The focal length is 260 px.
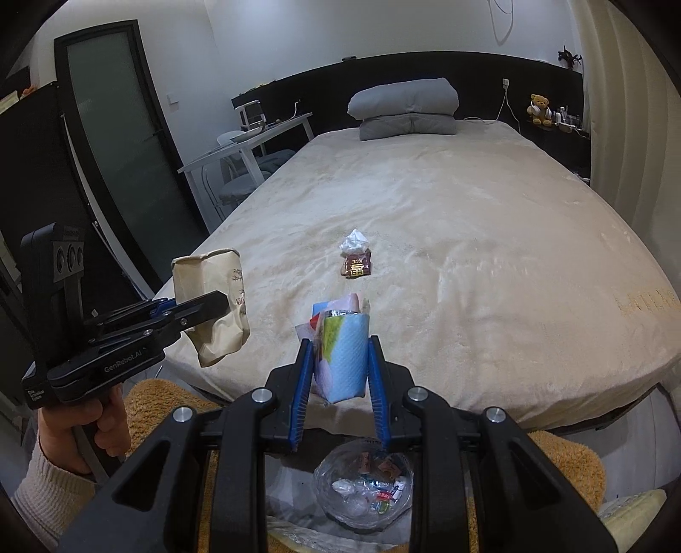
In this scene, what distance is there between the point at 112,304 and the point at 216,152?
39.01 inches

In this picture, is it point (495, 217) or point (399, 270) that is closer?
point (399, 270)

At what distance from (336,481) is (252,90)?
2.576 meters

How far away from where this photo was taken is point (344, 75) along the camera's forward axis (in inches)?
59.14

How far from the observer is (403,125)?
1320mm

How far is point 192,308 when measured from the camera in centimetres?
16.2

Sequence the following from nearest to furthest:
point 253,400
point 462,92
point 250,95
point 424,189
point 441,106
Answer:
point 253,400
point 424,189
point 441,106
point 462,92
point 250,95

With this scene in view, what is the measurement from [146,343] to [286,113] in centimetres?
224.4

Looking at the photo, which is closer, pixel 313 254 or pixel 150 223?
pixel 313 254

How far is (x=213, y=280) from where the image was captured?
184mm

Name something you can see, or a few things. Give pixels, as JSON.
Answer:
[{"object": "brown fluffy rug", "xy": [162, 409]}, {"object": "clear trash bin", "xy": [362, 489]}]

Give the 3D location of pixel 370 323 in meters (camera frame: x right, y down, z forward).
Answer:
(0.055, 0.068, 0.426)

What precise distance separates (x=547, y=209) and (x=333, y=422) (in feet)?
2.429

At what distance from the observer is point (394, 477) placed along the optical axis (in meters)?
0.556

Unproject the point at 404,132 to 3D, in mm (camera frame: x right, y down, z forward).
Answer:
(405, -895, 1351)

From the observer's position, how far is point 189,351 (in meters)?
0.481

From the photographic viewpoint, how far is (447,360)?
0.347 meters

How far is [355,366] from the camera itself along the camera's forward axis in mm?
106
